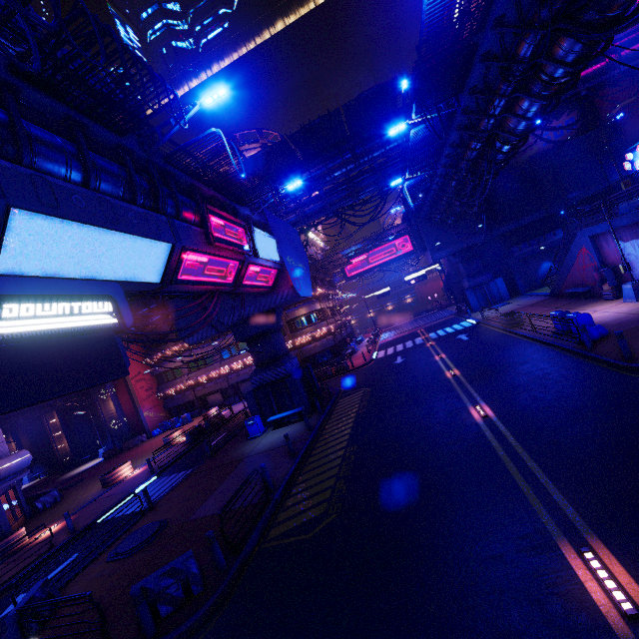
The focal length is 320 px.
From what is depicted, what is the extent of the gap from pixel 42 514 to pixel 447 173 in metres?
37.3

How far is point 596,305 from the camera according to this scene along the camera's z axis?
65.4ft

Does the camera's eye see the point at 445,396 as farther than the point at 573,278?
No

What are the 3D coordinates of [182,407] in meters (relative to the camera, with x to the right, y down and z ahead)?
(-18.05, 11.62, 42.00)

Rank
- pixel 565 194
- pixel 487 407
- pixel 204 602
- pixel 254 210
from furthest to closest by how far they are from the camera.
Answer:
pixel 565 194, pixel 254 210, pixel 487 407, pixel 204 602

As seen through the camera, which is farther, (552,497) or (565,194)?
(565,194)

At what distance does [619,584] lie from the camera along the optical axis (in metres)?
4.90

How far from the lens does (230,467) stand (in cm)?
1661

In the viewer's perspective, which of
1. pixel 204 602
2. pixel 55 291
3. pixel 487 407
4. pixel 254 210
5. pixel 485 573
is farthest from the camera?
pixel 254 210

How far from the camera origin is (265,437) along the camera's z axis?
770 inches

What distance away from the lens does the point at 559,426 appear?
9.42 meters

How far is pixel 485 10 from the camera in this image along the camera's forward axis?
9977 millimetres

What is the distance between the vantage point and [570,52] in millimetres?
10672

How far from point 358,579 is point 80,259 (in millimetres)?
9678

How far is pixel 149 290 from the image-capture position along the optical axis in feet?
34.7

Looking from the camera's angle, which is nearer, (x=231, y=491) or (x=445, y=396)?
(x=231, y=491)

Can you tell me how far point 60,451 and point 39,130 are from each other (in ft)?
155

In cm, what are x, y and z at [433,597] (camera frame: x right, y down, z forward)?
(209, 508, 584)

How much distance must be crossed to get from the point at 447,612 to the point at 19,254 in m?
10.5

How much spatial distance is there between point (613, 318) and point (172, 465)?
28056mm

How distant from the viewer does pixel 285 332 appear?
37656mm

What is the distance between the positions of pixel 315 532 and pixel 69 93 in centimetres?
1290

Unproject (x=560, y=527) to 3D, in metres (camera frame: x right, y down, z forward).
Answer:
(4.70, 4.05, 6.22)
